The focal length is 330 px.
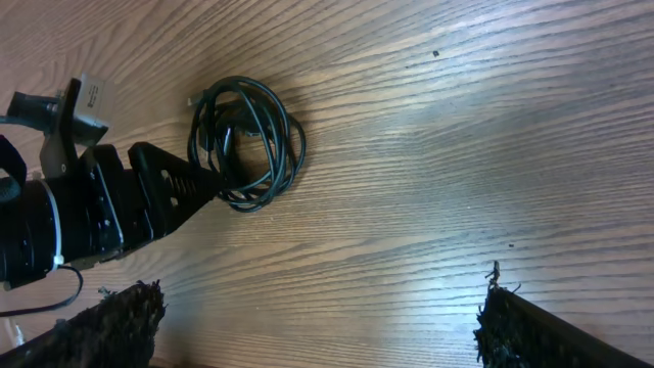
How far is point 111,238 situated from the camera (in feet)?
0.683

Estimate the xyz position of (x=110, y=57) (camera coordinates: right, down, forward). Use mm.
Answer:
(-258, -151, 397)

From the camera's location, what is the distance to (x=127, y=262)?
1.641ft

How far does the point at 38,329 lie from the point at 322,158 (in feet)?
2.688

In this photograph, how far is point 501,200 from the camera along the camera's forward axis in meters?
0.257

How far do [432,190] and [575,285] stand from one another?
0.418 ft

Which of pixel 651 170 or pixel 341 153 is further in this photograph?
pixel 341 153

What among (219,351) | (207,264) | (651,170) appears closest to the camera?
(651,170)

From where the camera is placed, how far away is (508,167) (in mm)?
249

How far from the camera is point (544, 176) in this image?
24.1cm

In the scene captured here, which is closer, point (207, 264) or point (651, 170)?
point (651, 170)

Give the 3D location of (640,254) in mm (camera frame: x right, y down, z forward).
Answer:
(220, 50, 229)

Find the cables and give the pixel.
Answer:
(248, 142)

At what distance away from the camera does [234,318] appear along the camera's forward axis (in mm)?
430

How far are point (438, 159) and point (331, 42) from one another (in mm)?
133

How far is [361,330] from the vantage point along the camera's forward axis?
1.144ft

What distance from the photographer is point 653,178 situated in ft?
0.706

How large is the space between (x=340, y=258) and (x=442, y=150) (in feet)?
0.478
